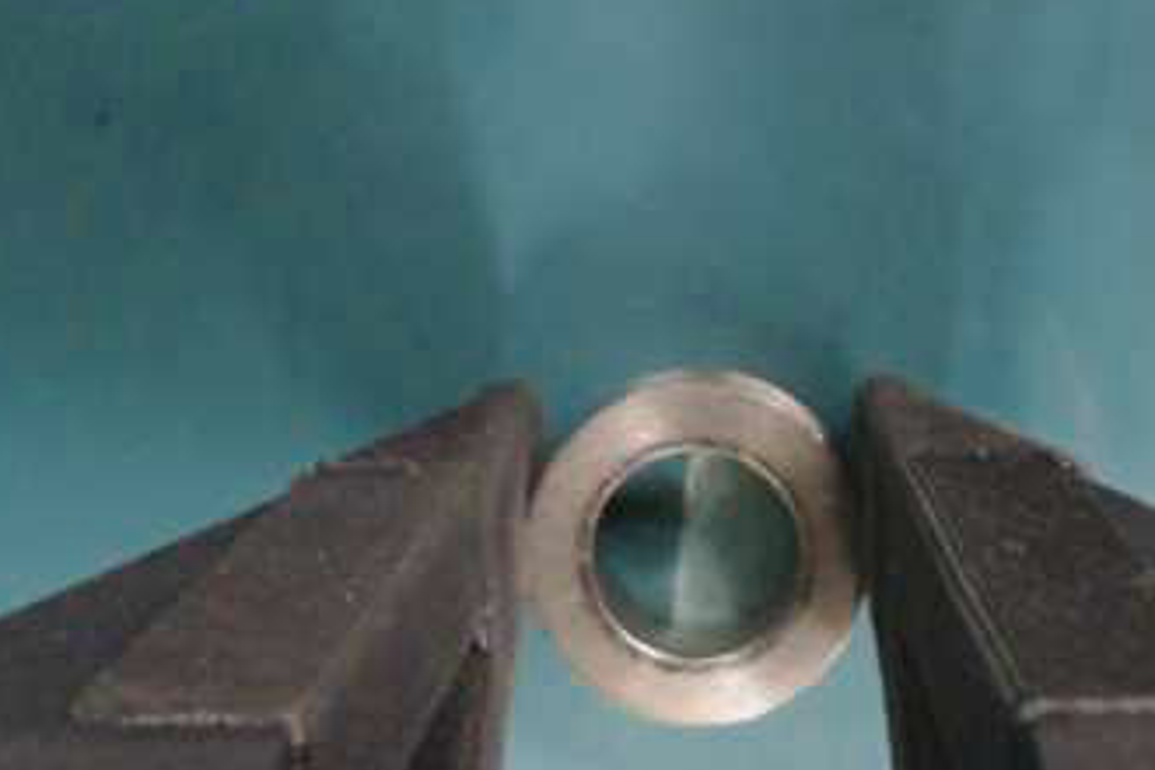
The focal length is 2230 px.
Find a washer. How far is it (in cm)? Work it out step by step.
Location: (736, 418)
Edges: (691, 372), (691, 722)
Size in the image = 722 - 372 = 350 px
True size ≈ 2.1 cm
Depth = focal length · true size / size in the image = 2230 · 2.1 / 350 = 13.4 cm
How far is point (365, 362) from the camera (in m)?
0.14
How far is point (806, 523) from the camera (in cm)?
13.3
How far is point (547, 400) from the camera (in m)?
0.14
